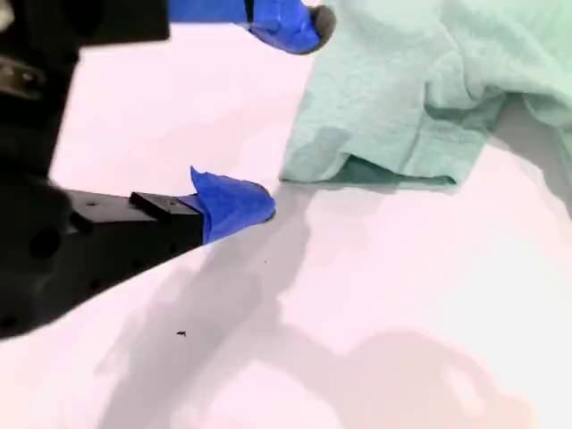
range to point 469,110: 15.5 cm.
